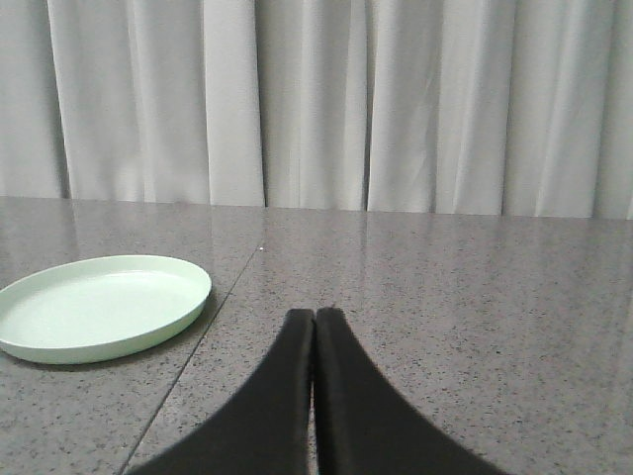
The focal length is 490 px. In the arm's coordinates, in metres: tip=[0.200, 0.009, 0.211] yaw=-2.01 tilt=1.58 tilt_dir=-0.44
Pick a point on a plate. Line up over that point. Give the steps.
Plate: pixel (100, 308)
Spot straight below the gripper: below the image
Error right in the image: about -0.188 m
Error up in the image: about 0.289 m
Image right, in the arm's axes = (cos(yaw), sin(yaw)) = (cos(-2.01), sin(-2.01)) = (-0.425, -0.905)
Image up, in the arm's axes = (-sin(yaw), cos(yaw)) = (0.905, -0.425)
Move = error right * image right + error up * image up = -0.188 * (-0.425, -0.905) + 0.289 * (0.905, -0.425) = (0.341, 0.047) m
New position = tip + move = (0.200, 0.009) + (0.341, 0.047) = (0.541, 0.056) m
Distance to move = sqrt(0.341^2 + 0.047^2) = 0.344 m
Lined up already (within 0.02 m)? 0.344 >= 0.02, so no
